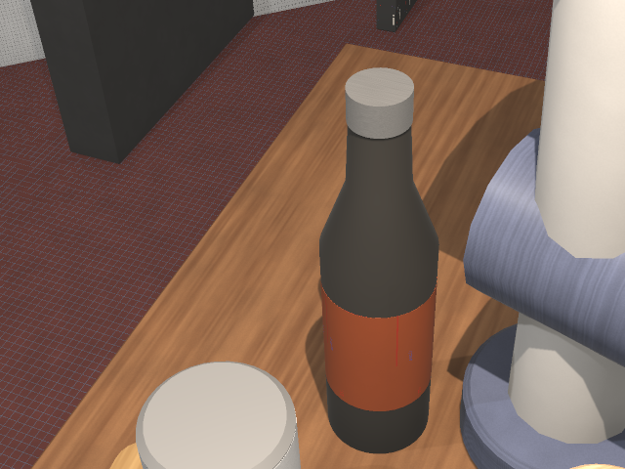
Depth estimate for the point at (576, 344), please.
Options: 27.5 cm | 46.3 cm | 78.0 cm | 131.5 cm
Answer:
46.3 cm
Where along the depth axis is the bottle seen at (379, 275), counting from the camera?
Options: 45.9 cm | 98.4 cm
Answer:
45.9 cm
Not the pixel distance, the real one: how far is the bottle seen at (379, 275) from the point at (267, 335)?
Options: 18.3 cm | 9.8 cm
Answer:
18.3 cm
If I'm looking through this camera, how far away is the point at (578, 439)?
Options: 51.0 cm | 29.1 cm
Answer:
51.0 cm
